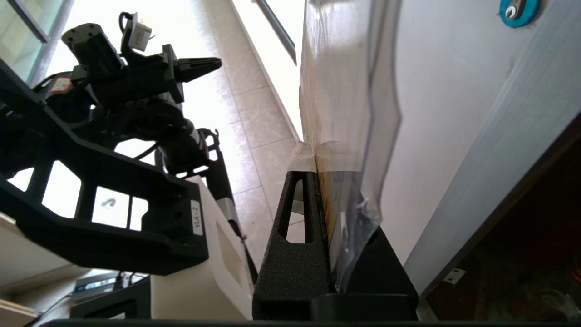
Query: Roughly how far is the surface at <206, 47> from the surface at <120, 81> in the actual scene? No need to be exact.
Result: About 234 cm apart.
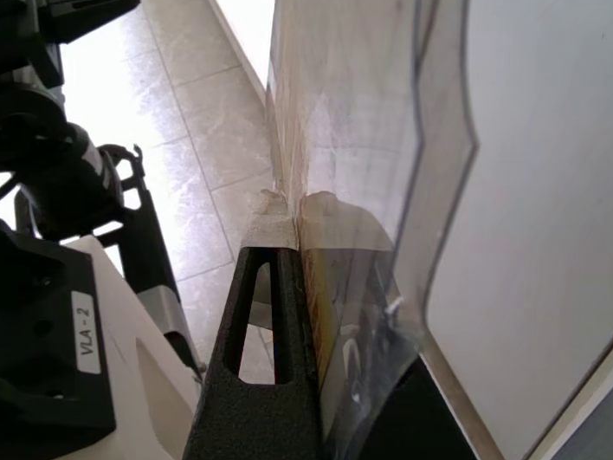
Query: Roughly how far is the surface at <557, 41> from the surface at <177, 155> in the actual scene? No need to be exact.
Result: About 151 cm apart.
